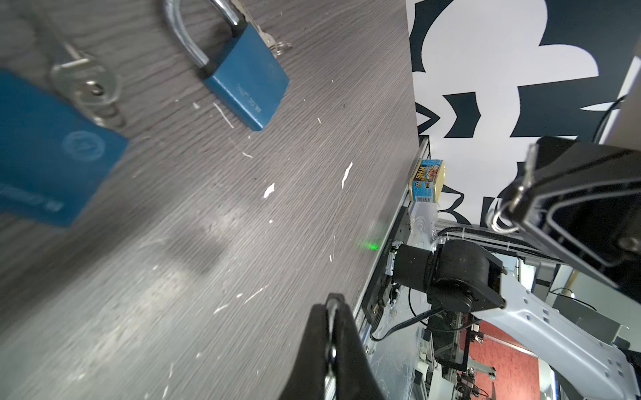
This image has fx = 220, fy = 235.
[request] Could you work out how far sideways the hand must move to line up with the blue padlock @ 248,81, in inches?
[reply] left 1.8 in
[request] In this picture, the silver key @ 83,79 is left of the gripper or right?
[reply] left
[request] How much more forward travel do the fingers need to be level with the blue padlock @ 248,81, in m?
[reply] 0.082 m
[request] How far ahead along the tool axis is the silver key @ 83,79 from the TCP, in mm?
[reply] 36 mm
